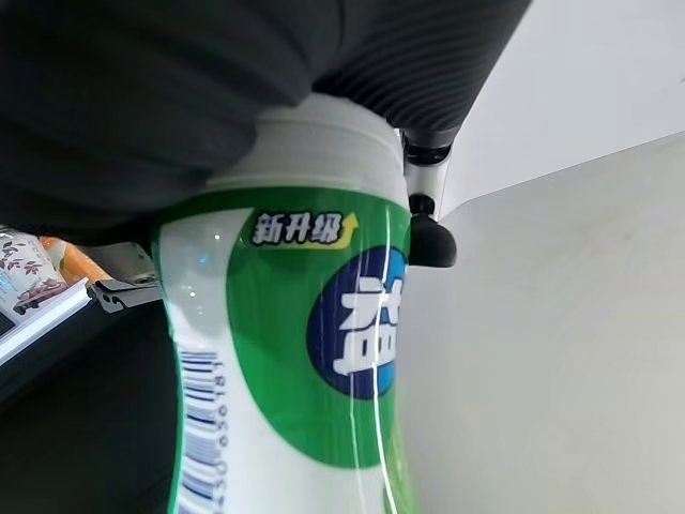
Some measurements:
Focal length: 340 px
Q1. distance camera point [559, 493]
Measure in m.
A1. 0.155

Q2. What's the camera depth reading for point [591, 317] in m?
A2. 0.235

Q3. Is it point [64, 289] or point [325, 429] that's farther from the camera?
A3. point [64, 289]

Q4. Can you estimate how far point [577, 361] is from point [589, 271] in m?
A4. 0.111

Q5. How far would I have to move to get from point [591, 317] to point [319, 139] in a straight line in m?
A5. 0.258

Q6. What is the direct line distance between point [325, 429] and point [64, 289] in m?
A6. 0.429

